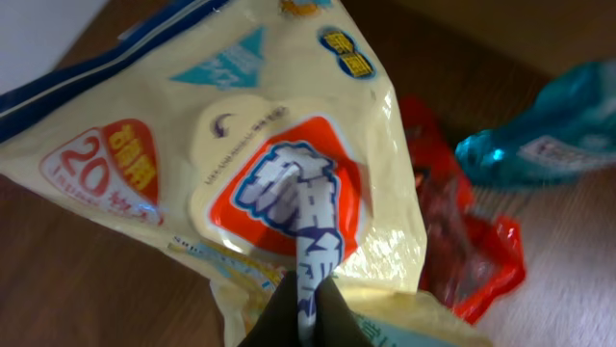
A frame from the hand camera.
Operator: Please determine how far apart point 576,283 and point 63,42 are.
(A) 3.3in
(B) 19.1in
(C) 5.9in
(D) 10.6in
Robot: B
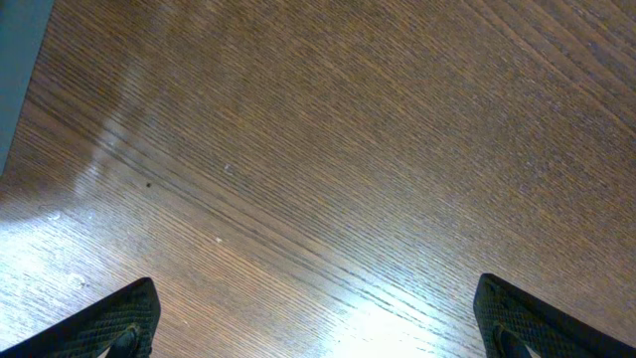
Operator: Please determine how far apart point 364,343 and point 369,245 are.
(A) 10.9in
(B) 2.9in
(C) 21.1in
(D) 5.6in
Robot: B
